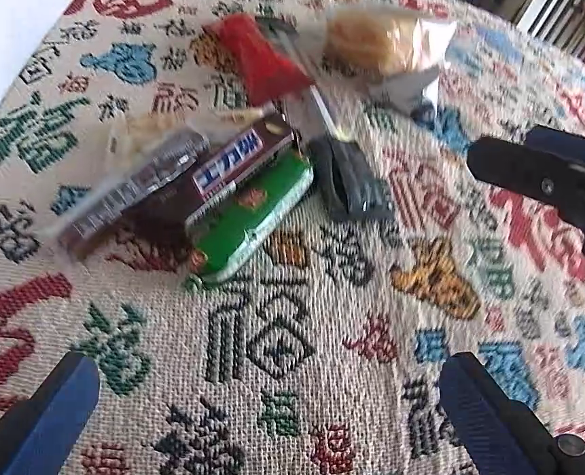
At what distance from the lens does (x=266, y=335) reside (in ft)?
0.635

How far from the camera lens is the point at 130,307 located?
0.182 metres

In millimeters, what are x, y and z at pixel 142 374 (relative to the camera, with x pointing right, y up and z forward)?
(-65, -60, 167)

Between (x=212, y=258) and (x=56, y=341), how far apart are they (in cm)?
8.2

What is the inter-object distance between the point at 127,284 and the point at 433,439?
6.62 inches

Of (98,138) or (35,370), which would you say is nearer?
(35,370)

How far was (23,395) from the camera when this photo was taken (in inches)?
5.64

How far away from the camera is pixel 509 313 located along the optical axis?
0.794ft

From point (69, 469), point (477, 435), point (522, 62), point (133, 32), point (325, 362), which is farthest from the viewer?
point (522, 62)

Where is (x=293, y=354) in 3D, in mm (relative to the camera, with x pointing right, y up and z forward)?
(1, -55, 191)

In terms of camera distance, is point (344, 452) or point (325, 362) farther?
point (325, 362)

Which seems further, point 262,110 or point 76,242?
point 262,110

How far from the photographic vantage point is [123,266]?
0.192 m

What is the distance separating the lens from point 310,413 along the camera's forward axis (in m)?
0.177

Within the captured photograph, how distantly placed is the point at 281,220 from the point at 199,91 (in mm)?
118

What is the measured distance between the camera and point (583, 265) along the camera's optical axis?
297 mm

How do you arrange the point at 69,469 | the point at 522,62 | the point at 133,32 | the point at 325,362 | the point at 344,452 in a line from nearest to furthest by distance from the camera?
1. the point at 69,469
2. the point at 344,452
3. the point at 325,362
4. the point at 133,32
5. the point at 522,62

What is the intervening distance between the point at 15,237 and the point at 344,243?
0.179 metres

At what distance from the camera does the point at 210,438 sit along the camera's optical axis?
6.32 inches

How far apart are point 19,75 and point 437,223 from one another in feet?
1.036

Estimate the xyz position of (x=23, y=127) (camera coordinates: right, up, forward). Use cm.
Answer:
(-16.9, 7.0, 21.9)

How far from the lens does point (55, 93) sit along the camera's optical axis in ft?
0.793

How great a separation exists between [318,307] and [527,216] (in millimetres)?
212
